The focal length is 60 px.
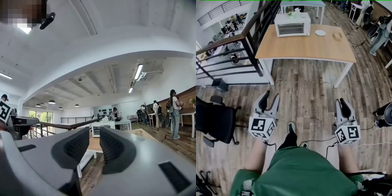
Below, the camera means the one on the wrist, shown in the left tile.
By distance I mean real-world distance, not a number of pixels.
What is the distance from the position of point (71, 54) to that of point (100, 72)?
2.365m

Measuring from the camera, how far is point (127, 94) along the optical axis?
6.212 metres

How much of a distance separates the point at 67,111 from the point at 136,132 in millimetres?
7683

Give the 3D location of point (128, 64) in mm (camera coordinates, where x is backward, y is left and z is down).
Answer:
(-2924, -1668, -1781)

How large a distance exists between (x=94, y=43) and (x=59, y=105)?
7941 millimetres

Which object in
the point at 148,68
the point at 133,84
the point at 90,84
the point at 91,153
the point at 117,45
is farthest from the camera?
the point at 90,84

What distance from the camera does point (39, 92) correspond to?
2.037 meters

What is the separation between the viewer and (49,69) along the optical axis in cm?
179.1

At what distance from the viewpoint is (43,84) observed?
67.68 inches

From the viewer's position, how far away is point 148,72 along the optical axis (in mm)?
2497

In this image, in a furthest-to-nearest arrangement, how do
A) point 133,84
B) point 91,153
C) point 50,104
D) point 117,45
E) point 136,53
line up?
point 50,104 → point 133,84 → point 91,153 → point 117,45 → point 136,53

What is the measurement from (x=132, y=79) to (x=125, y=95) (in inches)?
120.36

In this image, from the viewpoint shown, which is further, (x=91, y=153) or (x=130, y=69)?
(x=130, y=69)

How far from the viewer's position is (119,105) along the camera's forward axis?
6.347 m

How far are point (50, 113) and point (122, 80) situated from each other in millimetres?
8578

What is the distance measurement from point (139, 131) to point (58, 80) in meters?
2.318

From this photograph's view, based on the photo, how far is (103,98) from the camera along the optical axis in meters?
6.857

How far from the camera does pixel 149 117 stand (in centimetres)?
333.2

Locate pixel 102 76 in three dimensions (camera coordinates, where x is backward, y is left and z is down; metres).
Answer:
(-4.144, -0.290, -1.474)

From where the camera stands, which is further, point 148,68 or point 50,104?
point 50,104

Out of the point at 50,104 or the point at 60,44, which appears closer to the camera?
the point at 60,44

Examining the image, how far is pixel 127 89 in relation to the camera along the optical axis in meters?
6.171

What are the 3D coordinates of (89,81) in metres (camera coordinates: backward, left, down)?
(-4.780, 0.711, -1.306)
